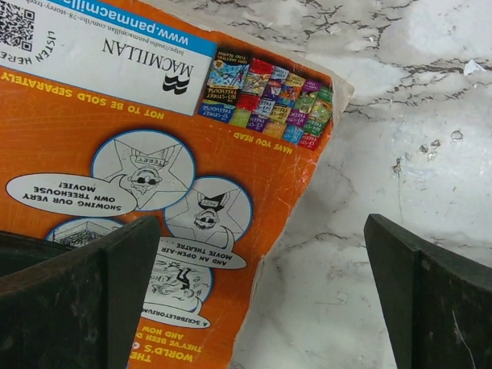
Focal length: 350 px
Query: How far the fingers are from the orange book at (93, 143) in cm? Just the number.
Result: 7.0
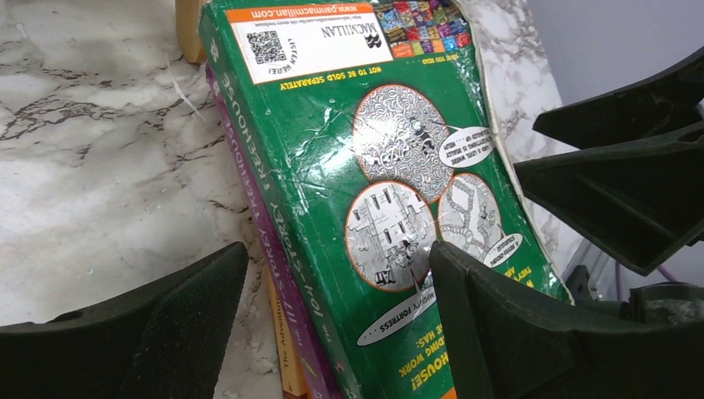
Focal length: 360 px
Query: How far the fingers are from the purple book at (321, 381) in cm? Just the number.
Result: 5.7
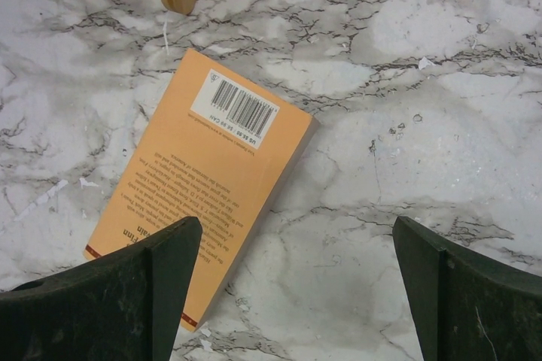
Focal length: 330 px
Query: How far the fingers are from the orange book at (226, 138) in cm? Just the number.
Result: 10.1
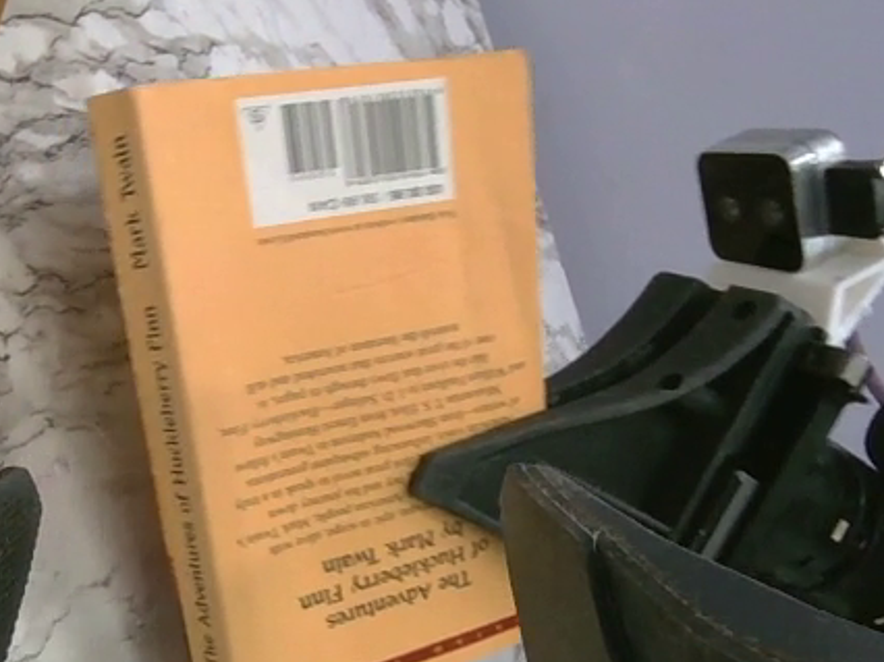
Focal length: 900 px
Query: How far the fingers are from the orange book at (318, 194) in cm? Just the number.
Result: 9.9
